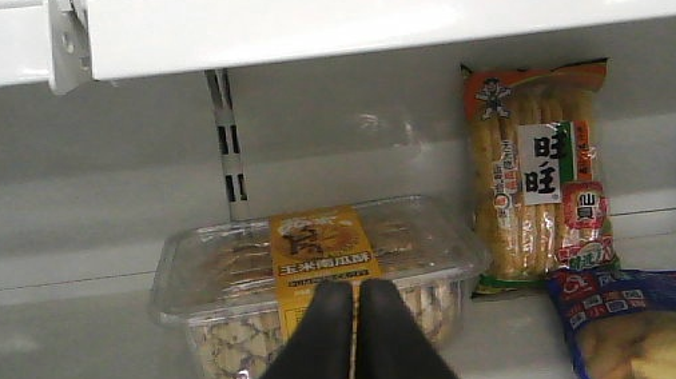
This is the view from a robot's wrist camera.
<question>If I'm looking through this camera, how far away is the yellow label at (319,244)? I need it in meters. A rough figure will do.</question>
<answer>The distance between the lens and the yellow label at (319,244) is 0.50 m.</answer>
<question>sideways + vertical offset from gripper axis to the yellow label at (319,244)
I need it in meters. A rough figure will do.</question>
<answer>Aligning the claw with the yellow label at (319,244) in the end effector's frame takes 0.03 m left and 0.16 m down.</answer>
